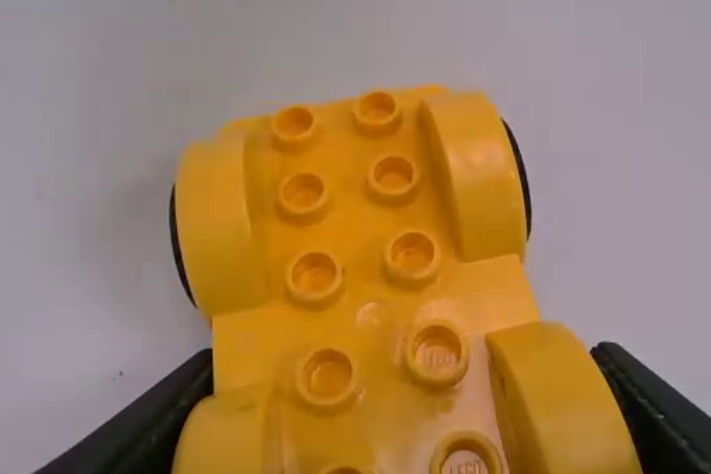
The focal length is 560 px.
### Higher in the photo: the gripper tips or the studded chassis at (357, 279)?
the studded chassis at (357, 279)

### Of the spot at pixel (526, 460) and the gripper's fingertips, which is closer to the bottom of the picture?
the spot at pixel (526, 460)

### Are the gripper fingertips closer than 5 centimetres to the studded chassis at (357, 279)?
yes

